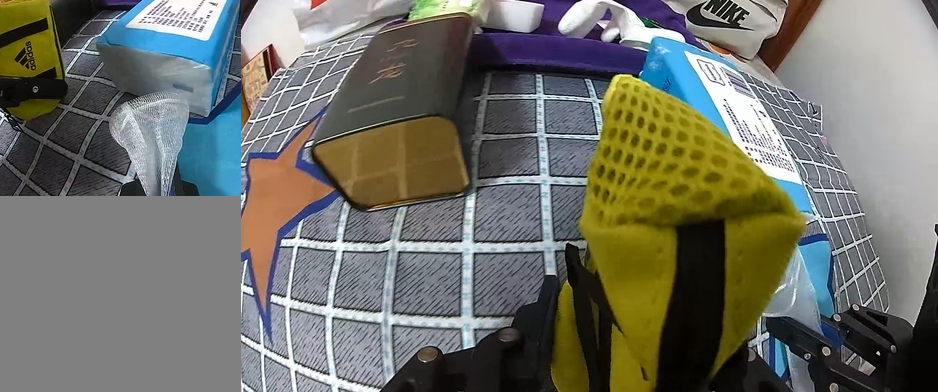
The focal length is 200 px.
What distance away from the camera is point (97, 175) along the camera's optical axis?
135 millimetres

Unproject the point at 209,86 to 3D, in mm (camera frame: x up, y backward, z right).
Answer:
(8, -116, 56)

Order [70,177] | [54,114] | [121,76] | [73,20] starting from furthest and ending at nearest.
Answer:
1. [73,20]
2. [54,114]
3. [121,76]
4. [70,177]

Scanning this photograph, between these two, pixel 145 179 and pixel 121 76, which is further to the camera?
pixel 121 76

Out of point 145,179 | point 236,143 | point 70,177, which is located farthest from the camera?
point 70,177

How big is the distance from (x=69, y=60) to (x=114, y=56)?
11.2 centimetres

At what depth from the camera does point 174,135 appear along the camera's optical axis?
4.10 inches

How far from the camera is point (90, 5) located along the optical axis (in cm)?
30.3

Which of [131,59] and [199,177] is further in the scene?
[131,59]

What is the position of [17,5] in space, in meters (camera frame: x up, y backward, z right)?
(0.072, -0.127, -0.083)

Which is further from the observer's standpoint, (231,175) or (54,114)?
(54,114)

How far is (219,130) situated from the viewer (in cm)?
13.0

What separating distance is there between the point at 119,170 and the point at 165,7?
0.444 feet

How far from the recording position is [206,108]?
133 millimetres

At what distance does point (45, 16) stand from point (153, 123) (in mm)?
125

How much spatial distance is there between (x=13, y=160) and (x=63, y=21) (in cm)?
19.1

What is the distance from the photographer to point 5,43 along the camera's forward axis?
0.134 metres

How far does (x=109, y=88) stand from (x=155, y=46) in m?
0.076

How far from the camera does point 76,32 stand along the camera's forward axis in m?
0.288

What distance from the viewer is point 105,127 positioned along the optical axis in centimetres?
15.9

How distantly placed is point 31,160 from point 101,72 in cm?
11.2

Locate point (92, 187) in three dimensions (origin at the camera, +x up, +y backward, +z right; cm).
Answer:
(-6.3, -13.0, -2.2)

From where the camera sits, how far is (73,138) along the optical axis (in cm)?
16.1
